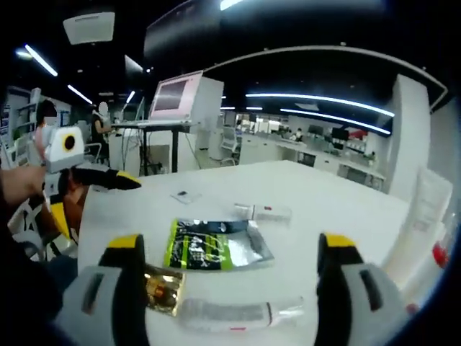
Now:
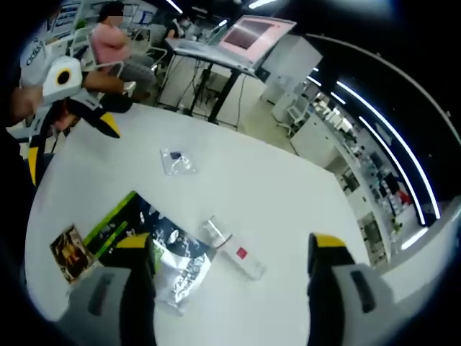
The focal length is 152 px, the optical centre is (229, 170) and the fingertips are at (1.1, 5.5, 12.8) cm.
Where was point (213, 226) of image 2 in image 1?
[240, 207]
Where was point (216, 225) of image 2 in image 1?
[242, 206]
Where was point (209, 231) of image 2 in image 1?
[241, 212]
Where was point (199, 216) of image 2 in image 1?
[226, 210]
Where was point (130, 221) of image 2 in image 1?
[189, 234]
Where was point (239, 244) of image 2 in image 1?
[262, 205]
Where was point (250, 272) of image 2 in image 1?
[283, 214]
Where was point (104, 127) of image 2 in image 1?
[122, 182]
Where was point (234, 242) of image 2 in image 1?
[259, 206]
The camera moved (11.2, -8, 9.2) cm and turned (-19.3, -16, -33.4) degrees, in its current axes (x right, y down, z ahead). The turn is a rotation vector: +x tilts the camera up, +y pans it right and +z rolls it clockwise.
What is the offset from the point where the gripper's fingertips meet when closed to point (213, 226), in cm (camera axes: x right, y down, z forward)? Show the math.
In image 1: (240, 207)
Lens distortion: small
With the camera's turn undone = (240, 207) rotated by (19.3, 16, 33.4) degrees = (273, 170)
Shift in x = 273 − 213 = 60 px
Pixels from centre = 273 − 229 = 44 px
Depth = (focal length × move right − pixels from centre × move ahead) ÷ shift = (152 × 11.2 − 44 × 9.2) ÷ 60 = (1702.4 − 404.8) ÷ 60 = 1297.6 ÷ 60 = 21.6 cm
Right of the camera ≈ -2.4 cm
Down from the camera ≈ 8.3 cm
From the fingertips = (right, down, depth) − fingertips = (-2.4, 8.3, 21.6) − (1.1, 5.5, 12.8) = (-3.5, 2.8, 8.8) cm
Between the fingers? no
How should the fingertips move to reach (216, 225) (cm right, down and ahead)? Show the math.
In image 1: (242, 206)
Lens distortion: small
With the camera's turn undone = (242, 206) rotated by (19.3, 16, 33.4) degrees = (276, 171)
Shift in x = 276 − 216 = 60 px
Pixels from centre = 276 − 229 = 47 px
Depth = (focal length × move right − pixels from centre × move ahead) ÷ shift = (152 × 11.2 − 47 × 9.2) ÷ 60 = (1702.4 − 432.4) ÷ 60 = 1270 ÷ 60 = 21.2 cm
Right of the camera ≈ -1.9 cm
Down from the camera ≈ 8.1 cm
From the fingertips = (right, down, depth) − fingertips = (-1.9, 8.1, 21.2) − (1.1, 5.5, 12.8) = (-3.0, 2.6, 8.4) cm
Between the fingers? no
